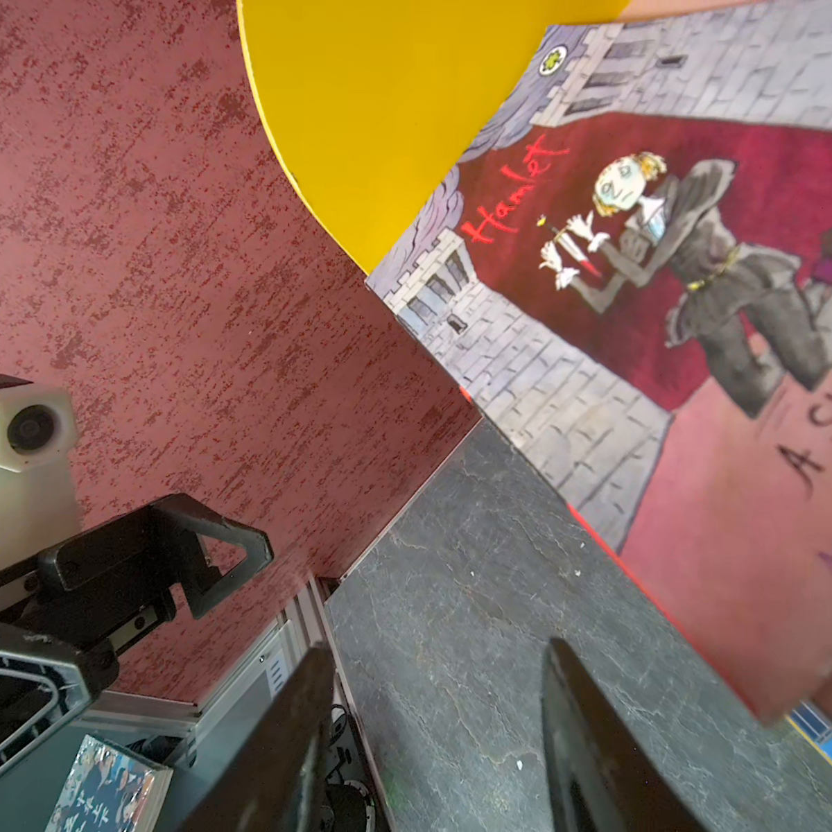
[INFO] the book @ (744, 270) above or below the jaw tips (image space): Above.
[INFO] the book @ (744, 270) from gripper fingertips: 107 millimeters.
